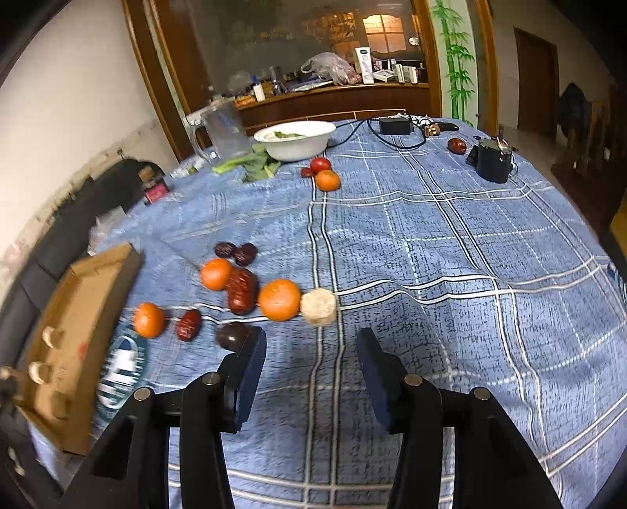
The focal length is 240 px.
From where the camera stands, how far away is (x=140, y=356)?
185 millimetres

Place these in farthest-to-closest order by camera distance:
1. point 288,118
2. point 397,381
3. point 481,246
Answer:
point 288,118
point 481,246
point 397,381

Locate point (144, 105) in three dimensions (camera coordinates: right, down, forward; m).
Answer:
(-1.158, -1.153, 1.078)

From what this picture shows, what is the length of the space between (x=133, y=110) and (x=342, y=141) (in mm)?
1609

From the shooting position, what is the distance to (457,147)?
0.33 metres

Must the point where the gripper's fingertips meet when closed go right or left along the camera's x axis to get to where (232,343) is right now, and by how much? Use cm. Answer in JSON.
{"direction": "left", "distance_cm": 5.9}

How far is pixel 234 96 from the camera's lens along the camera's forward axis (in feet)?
3.29

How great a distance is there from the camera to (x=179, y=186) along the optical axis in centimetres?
48.4

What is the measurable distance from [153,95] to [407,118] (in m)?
1.46

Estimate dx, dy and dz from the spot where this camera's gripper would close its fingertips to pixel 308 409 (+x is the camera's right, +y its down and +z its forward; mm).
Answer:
(-2, 53, 7)

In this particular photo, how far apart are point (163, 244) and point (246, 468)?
12.71 inches

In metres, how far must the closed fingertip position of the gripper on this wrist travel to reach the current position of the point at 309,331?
0.05

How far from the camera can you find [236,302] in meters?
0.19

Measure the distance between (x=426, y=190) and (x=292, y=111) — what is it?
2.714 feet

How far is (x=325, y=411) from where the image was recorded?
0.436 feet

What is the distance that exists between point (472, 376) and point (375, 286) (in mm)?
103

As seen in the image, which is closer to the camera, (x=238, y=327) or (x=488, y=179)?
(x=238, y=327)

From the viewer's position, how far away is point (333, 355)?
15.9cm

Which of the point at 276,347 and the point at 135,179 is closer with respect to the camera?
the point at 276,347

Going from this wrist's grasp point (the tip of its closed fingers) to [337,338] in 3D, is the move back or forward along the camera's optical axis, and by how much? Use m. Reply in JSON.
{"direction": "forward", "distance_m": 0.038}

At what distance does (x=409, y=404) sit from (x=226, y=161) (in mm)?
546

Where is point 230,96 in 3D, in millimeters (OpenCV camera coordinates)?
(-448, -988, 1048)

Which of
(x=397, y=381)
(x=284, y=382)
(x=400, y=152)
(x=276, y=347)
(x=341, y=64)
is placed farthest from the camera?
(x=341, y=64)

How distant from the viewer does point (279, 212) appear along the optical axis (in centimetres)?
29.8

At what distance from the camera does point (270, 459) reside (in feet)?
0.38

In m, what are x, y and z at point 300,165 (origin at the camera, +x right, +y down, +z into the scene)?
(-0.015, -0.183, 0.393)
